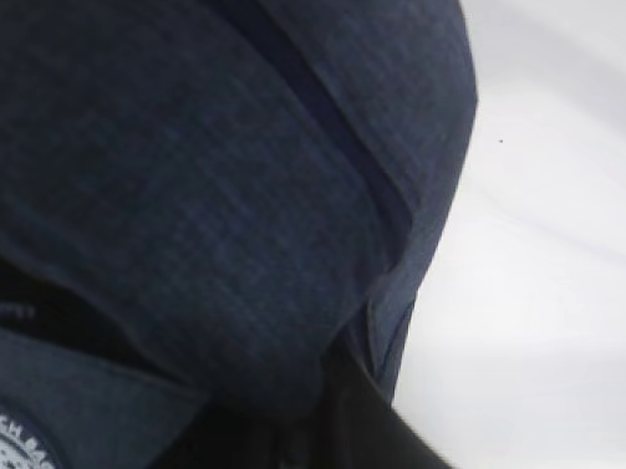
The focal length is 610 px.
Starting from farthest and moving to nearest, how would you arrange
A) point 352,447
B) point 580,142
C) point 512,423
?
point 580,142, point 512,423, point 352,447

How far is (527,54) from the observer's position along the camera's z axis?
0.440 metres

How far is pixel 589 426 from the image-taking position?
300 millimetres

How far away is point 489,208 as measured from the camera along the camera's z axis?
1.161ft

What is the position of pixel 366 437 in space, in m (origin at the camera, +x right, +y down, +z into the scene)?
(0.007, 0.026, 0.081)

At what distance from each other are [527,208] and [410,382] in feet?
0.449

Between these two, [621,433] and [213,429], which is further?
[621,433]

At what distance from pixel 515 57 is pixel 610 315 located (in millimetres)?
194

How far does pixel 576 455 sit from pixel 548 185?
0.156 m

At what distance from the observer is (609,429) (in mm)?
301

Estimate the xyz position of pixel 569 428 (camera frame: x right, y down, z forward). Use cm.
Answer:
(11.9, 9.0, 29.6)

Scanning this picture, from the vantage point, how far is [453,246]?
1.094 ft

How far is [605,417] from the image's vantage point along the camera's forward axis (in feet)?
0.999

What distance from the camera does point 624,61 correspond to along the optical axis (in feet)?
1.527

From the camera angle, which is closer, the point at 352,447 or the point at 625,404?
the point at 352,447

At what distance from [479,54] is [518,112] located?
0.054 meters

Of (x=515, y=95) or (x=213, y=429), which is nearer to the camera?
(x=213, y=429)

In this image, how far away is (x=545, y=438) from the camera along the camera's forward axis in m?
0.290

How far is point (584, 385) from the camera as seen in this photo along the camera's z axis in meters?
0.311

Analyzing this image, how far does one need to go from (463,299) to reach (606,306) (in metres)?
0.083

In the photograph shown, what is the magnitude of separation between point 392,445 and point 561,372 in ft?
0.853

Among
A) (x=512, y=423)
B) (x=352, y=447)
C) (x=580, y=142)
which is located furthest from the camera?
(x=580, y=142)

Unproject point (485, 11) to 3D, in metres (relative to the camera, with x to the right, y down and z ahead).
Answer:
(0.127, -0.165, 0.455)
